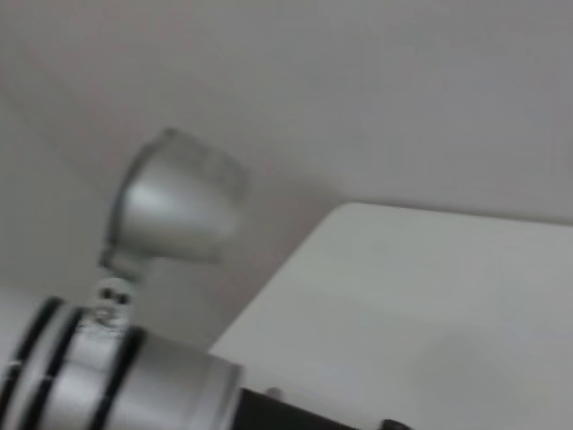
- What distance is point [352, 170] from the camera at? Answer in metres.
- About 0.755 metres.
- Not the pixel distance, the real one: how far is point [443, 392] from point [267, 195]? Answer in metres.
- About 0.401 metres.
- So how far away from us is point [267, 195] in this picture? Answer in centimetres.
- About 91.7 centimetres.
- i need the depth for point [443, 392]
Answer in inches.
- About 22.5 inches.
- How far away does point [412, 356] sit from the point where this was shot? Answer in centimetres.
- About 62.5 centimetres.
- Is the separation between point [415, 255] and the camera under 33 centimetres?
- No.
